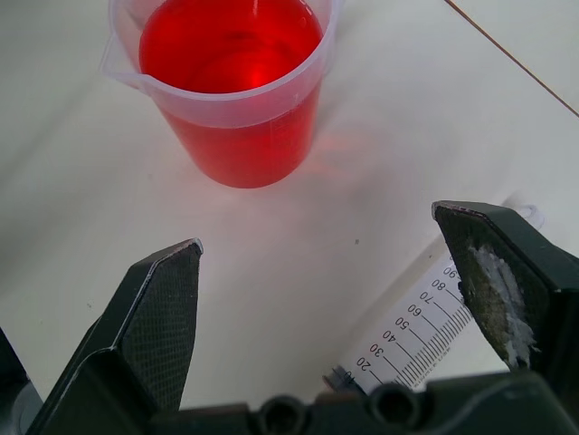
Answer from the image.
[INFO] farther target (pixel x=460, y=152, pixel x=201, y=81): pixel x=460, y=152
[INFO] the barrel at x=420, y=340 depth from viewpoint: 196 mm
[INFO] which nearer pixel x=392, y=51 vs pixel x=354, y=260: pixel x=354, y=260
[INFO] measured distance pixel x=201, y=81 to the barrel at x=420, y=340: 181 mm
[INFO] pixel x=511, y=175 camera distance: 230 mm
